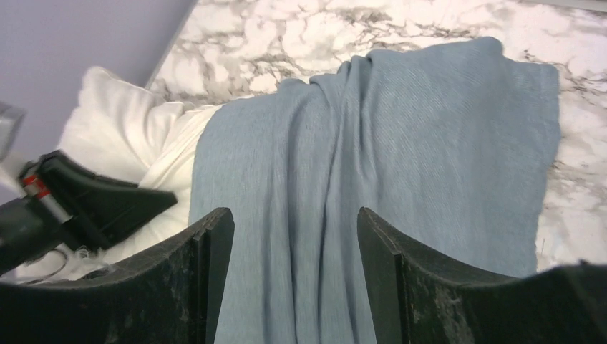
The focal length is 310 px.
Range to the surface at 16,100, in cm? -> Roughly 52.9 centimetres.
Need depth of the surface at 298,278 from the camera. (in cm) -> Roughly 25.4 centimetres.
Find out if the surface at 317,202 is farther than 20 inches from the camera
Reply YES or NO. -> NO.
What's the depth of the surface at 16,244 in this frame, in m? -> Roughly 0.258 metres.
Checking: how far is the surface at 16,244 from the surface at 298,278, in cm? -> Roughly 23.9 centimetres.
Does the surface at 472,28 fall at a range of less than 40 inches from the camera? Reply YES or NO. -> YES.
